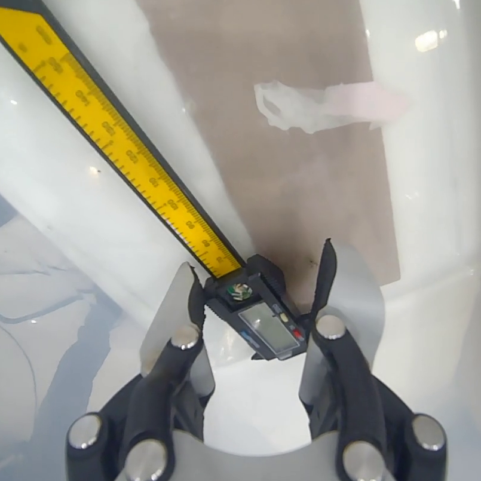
Along the camera's viewing axis, the yellow scale is 7 cm out.
